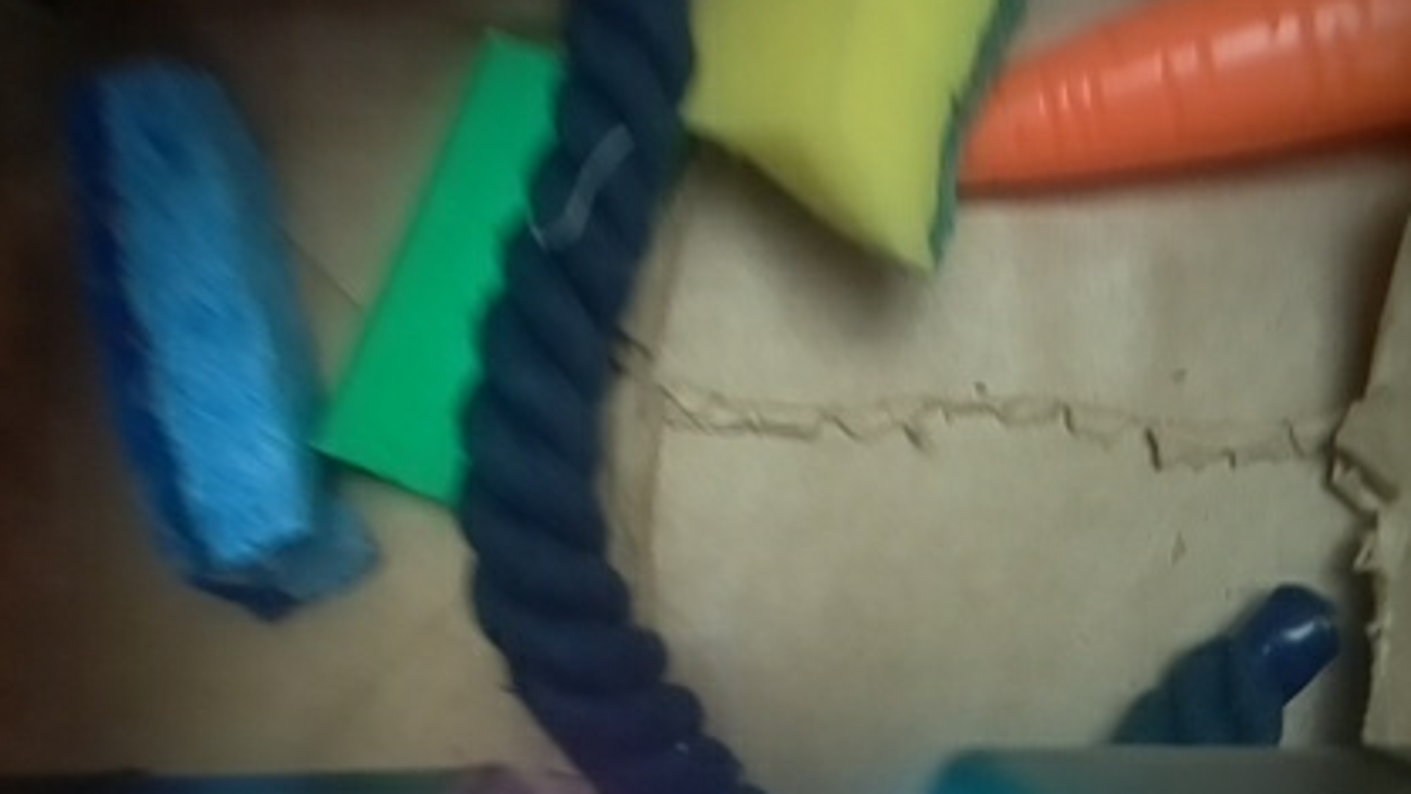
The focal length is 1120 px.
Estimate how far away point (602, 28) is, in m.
0.14
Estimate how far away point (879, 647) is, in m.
0.16
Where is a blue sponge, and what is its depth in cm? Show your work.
Position in the image: (197, 319)
Edges: (129, 64), (282, 614)
Apparent span = √((282 - 129)² + (614 - 64)²) = 571 px
Physical span ≈ 7.7 cm
Depth = focal length · physical span / apparent span = 1120 · 7.7 / 571 = 15.1 cm
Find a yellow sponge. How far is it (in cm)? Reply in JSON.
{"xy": [859, 1], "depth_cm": 12.8}
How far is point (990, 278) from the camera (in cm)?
16.5
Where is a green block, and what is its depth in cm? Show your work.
Position in the image: (416, 363)
Edges: (381, 478), (551, 55)
Apparent span = √((551 - 381)² + (478 - 55)²) = 456 px
Physical span ≈ 6.1 cm
Depth = focal length · physical span / apparent span = 1120 · 6.1 / 456 = 15.0 cm
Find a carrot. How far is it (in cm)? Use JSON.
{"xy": [1392, 18], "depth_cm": 13.8}
